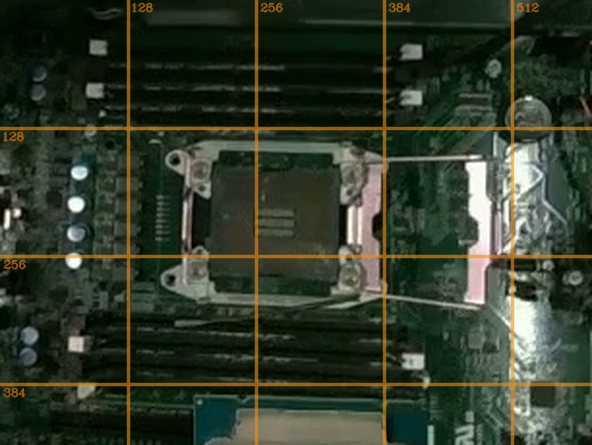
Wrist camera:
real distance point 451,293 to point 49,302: 183 millimetres
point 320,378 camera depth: 356 millimetres
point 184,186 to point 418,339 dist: 125 millimetres
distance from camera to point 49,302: 351 millimetres
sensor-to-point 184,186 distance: 351 millimetres
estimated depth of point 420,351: 359 millimetres
